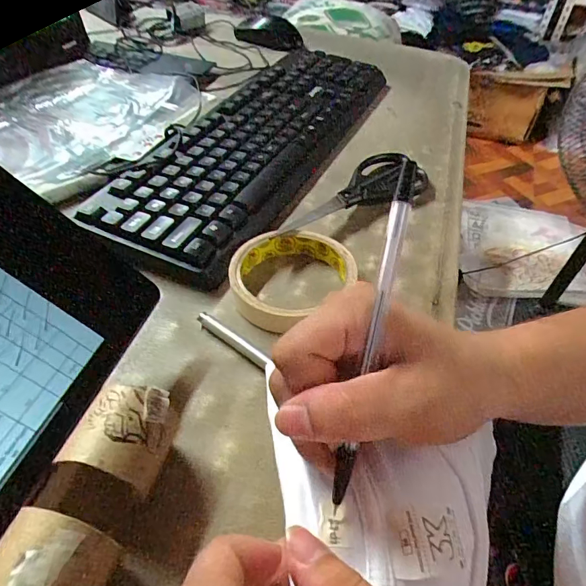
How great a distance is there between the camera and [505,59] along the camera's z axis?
2.058m

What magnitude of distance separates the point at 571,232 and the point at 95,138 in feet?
5.995

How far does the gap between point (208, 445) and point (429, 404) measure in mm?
127

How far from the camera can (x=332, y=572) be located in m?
0.142

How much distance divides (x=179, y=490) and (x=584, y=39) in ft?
8.260

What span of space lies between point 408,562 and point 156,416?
12.3cm

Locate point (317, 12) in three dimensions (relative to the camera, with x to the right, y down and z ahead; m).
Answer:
(0.060, -0.683, 1.032)

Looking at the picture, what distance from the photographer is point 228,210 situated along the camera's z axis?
342mm

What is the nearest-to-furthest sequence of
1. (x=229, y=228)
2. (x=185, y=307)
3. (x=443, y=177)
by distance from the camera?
(x=185, y=307) < (x=229, y=228) < (x=443, y=177)

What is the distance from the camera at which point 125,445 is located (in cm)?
18.5

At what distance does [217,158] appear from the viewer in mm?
394

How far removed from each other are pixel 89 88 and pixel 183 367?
371 millimetres

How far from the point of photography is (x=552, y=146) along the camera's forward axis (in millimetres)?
2228

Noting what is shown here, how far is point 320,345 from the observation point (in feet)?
0.537

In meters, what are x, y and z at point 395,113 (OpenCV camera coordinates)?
(0.131, -0.230, 0.542)

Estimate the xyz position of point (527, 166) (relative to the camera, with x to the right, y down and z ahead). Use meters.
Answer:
(1.169, -0.630, 2.109)

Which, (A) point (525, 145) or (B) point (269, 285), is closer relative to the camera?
(B) point (269, 285)

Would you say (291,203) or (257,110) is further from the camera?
(257,110)

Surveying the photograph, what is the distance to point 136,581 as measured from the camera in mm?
183

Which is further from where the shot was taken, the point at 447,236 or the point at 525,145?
the point at 525,145

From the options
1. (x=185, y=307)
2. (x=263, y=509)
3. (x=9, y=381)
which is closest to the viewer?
(x=9, y=381)

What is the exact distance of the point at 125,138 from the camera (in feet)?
1.411

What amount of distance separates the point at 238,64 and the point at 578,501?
0.649m
